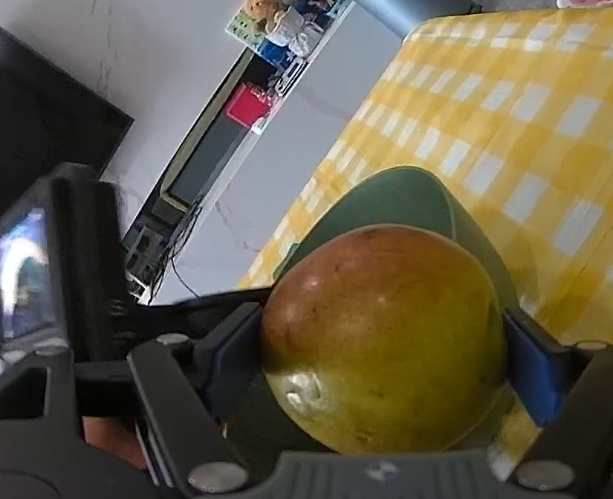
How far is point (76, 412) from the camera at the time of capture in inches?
2.96

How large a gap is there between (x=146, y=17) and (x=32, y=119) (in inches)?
22.11

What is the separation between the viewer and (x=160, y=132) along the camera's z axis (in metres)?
2.025

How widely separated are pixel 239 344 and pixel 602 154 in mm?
256

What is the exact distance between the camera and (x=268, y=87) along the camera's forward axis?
6.585ft

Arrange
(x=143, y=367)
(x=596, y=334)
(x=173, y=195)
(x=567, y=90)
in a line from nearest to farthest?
1. (x=143, y=367)
2. (x=596, y=334)
3. (x=567, y=90)
4. (x=173, y=195)

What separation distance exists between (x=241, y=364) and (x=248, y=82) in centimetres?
203.0

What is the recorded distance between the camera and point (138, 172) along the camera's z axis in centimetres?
206.7

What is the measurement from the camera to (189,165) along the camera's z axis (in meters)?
2.112

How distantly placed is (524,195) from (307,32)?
169.1 cm

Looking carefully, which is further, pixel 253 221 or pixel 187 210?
pixel 187 210

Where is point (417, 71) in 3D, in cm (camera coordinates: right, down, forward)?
(12.2, -19.8, 59.4)

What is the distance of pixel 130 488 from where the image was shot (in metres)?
0.058

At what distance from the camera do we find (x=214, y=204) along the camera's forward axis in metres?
1.900

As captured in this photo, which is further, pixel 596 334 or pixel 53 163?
pixel 53 163

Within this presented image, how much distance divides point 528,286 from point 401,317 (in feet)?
0.681

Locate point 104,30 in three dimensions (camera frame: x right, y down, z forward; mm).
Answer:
(-766, -772, 1849)

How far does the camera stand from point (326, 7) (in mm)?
1858

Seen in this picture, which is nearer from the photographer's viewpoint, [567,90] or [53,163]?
[567,90]

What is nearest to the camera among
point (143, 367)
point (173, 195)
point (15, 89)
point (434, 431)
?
point (143, 367)

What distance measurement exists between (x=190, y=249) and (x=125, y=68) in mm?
707

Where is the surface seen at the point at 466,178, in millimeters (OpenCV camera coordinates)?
(118, -51, 399)

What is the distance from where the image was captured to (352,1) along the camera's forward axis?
168.9 cm
